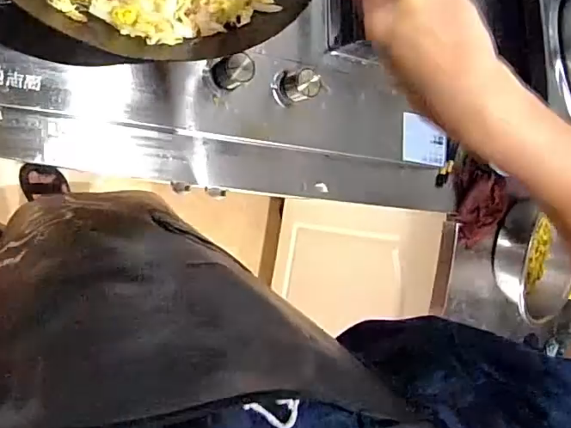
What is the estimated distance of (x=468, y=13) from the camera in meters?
0.280

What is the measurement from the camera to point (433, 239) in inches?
35.27

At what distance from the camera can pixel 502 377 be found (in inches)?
10.47

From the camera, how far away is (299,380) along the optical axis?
23.4 cm

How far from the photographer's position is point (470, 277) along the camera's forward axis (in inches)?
34.73

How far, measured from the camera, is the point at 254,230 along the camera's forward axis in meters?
1.531

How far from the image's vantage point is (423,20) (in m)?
0.278

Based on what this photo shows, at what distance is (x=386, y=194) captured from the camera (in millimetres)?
789

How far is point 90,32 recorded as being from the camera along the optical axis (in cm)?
40.1
